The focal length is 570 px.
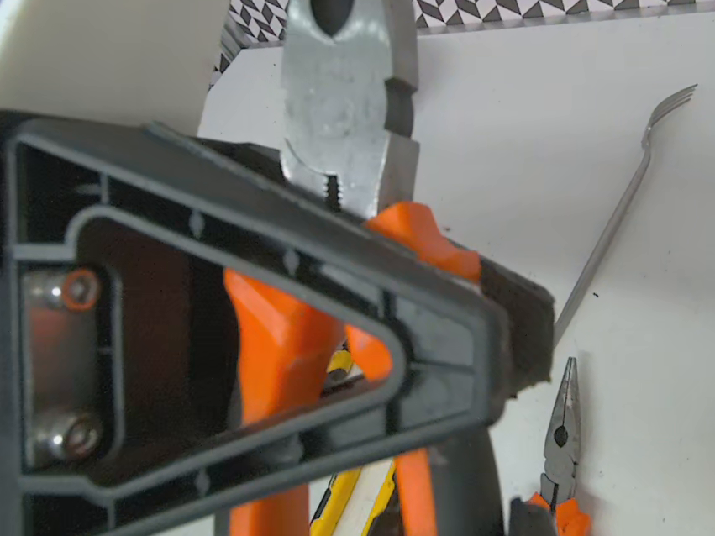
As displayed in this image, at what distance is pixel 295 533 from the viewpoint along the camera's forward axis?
0.295 feet

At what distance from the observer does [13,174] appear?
8.5 cm

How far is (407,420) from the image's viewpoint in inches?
2.81

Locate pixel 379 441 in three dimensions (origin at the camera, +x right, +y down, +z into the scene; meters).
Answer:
(0.003, 0.020, 0.072)

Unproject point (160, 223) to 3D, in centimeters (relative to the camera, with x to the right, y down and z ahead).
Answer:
(-2.8, -0.6, 8.5)

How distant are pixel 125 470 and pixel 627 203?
36.2cm

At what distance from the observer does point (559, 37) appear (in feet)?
1.603

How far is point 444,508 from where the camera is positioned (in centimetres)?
7.8

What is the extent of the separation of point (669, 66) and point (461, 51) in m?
0.207

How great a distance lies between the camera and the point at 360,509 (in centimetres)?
35.9

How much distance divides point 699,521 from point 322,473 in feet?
0.884

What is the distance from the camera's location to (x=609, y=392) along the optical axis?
316 mm

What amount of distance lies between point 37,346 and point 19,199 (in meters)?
0.020

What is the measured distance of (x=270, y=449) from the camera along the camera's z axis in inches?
3.12

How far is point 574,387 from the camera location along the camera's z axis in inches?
12.64

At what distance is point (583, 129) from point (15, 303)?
1.378ft

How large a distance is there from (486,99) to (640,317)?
246 mm

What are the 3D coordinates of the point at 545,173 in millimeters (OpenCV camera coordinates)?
(149, -69, 418)
